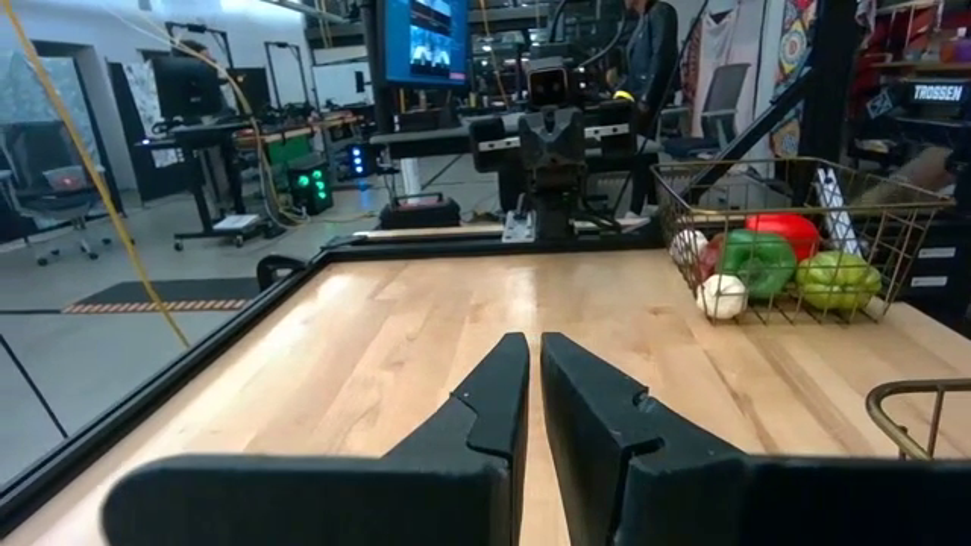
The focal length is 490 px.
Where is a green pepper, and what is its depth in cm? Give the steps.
Location: (756, 260)
Edges: (726, 239), (787, 281)
Apparent size = √((787 - 726)² + (281 - 239)²) = 74 px
Physical size ≈ 7.5 cm
Distance from the camera = focal length · physical size / apparent size = 490 · 7.5 / 74 = 49.7 cm
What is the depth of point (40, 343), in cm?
268.2
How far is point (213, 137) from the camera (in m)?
4.000
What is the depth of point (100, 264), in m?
4.063
